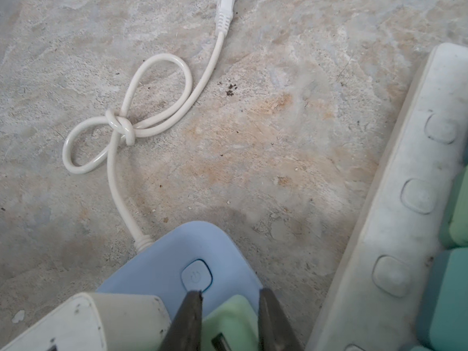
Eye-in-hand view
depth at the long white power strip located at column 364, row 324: 5 inches
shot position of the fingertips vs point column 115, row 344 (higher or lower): higher
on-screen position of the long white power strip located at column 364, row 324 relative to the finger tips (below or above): below
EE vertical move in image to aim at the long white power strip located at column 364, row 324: down
